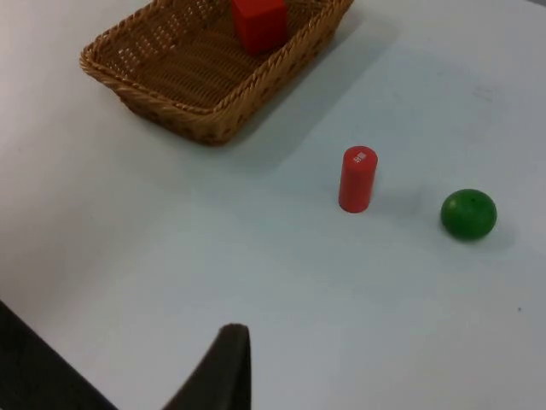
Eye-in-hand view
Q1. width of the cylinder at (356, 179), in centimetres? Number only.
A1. 2.7

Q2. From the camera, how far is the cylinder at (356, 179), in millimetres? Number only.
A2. 436

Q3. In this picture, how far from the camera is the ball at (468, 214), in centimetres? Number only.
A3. 42.3

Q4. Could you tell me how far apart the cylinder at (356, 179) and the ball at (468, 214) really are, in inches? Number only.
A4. 3.7

